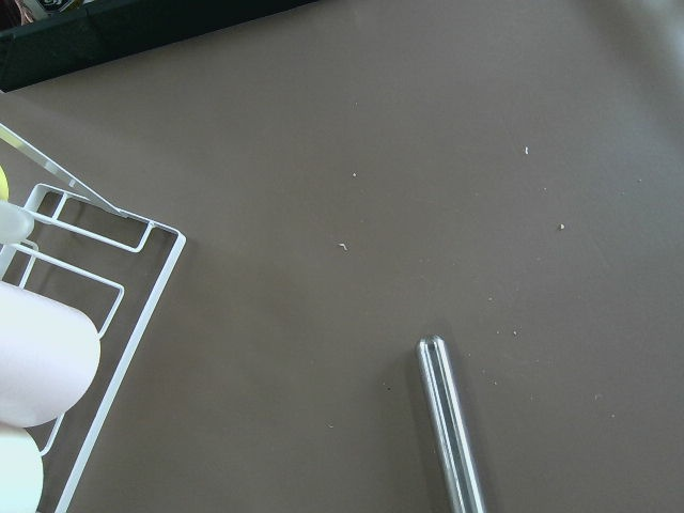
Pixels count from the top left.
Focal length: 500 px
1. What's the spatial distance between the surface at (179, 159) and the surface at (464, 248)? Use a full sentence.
The distance from the surface at (179, 159) to the surface at (464, 248) is 25.1 cm.
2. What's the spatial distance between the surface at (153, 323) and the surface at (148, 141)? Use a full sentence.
The distance from the surface at (153, 323) to the surface at (148, 141) is 15.9 cm.
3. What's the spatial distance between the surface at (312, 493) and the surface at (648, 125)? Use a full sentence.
The distance from the surface at (312, 493) to the surface at (648, 125) is 40.6 cm.
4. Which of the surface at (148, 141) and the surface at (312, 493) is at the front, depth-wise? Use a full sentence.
The surface at (148, 141) and the surface at (312, 493) differ in depth, and the closer of them is the surface at (312, 493).
